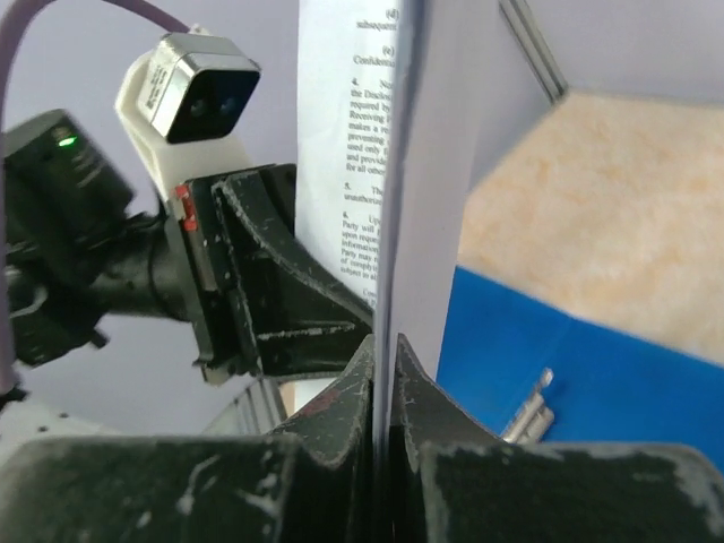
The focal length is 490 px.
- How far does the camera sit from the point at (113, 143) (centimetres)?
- around 68.2 cm
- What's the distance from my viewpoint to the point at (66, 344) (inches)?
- around 11.7 in
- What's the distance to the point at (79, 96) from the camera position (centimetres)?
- around 65.0 cm
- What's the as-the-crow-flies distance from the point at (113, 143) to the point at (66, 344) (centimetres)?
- around 47.0 cm
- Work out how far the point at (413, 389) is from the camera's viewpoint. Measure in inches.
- around 3.8 in
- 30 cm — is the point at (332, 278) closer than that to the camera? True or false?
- true
